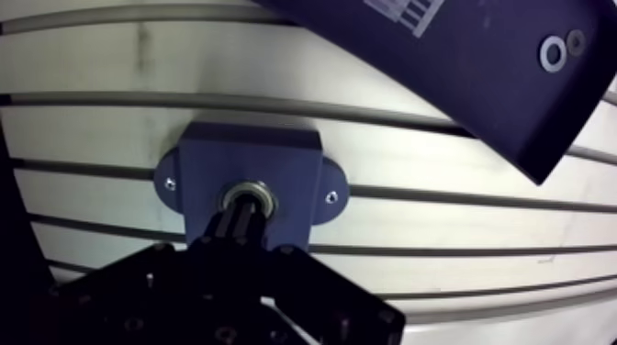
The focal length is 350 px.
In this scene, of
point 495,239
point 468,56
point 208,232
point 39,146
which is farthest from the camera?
point 495,239

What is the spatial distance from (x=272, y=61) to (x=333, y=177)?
0.247 ft

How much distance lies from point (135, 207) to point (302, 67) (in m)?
0.144

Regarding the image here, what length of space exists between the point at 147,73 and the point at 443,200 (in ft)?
0.678

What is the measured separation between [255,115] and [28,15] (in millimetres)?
161

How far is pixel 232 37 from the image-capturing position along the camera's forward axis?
0.169 meters

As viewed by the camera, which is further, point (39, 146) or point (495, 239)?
point (495, 239)

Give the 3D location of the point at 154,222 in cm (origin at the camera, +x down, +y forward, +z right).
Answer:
(2.8, 22.6, -10.3)

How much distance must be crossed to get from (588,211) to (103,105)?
0.396m

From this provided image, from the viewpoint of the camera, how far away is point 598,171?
0.223 metres

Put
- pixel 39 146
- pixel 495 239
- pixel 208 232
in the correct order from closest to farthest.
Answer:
1. pixel 208 232
2. pixel 39 146
3. pixel 495 239

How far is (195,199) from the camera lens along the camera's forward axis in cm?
19.0

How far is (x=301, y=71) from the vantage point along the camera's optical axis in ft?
0.592

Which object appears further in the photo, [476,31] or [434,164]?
[434,164]

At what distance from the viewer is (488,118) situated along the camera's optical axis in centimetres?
19.1

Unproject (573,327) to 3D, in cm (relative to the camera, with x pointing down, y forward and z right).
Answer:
(18.9, 33.0, 35.0)

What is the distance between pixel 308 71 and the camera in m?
0.181

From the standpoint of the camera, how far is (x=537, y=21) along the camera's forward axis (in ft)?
0.522

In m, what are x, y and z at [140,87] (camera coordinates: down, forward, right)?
(-0.054, 0.179, -0.093)

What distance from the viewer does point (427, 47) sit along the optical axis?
0.169m

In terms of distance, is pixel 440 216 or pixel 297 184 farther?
pixel 440 216

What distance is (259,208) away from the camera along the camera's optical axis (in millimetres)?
188

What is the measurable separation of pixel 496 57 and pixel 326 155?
0.118 meters
